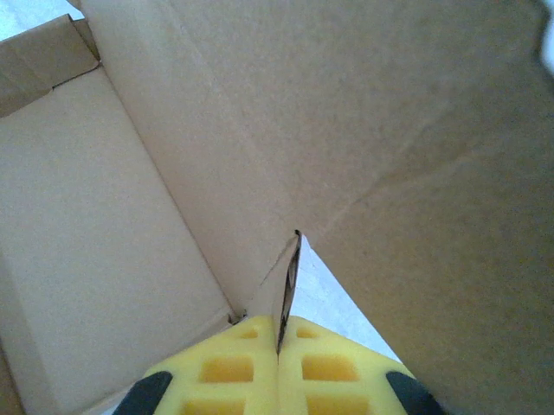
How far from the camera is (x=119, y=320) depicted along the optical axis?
25.7 cm

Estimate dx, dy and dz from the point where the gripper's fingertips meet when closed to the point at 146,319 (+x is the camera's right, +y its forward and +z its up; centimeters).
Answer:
(-9.8, 16.5, -5.0)

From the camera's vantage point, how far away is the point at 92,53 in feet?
1.027

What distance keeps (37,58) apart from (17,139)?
0.242ft

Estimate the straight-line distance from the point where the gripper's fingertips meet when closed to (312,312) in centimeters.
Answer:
17.9

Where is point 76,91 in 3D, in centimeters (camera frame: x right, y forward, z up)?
(-18.6, 32.0, 11.2)

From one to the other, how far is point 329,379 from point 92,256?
0.834 ft

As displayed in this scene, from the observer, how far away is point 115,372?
24.6 centimetres

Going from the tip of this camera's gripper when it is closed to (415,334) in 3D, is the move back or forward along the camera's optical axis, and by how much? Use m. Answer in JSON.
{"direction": "back", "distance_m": 0.033}

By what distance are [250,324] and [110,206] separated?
0.792ft

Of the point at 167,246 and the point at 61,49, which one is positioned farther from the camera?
the point at 61,49

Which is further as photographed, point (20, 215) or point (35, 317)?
point (20, 215)

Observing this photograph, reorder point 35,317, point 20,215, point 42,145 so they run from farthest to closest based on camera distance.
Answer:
point 42,145
point 20,215
point 35,317

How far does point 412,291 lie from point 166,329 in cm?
23.9

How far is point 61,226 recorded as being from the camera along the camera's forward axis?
0.914 ft

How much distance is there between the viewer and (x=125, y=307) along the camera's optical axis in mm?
260

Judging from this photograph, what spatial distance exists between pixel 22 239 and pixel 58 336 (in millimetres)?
86

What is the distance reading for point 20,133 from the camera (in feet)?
0.998

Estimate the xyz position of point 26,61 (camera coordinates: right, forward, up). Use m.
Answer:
(-0.211, 0.288, 0.126)

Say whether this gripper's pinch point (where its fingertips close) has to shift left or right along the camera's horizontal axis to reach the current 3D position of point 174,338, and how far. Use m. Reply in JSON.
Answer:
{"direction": "left", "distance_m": 0.076}

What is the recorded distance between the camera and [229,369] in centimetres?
7.2

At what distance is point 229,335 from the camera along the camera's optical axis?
0.261 ft

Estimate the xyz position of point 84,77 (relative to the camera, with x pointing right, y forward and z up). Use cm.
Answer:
(-18.2, 32.5, 12.7)

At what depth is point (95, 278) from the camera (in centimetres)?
26.6

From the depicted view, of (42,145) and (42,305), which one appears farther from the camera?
(42,145)

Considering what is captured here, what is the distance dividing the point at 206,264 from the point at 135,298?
0.060 m

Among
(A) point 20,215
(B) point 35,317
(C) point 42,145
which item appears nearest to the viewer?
(B) point 35,317
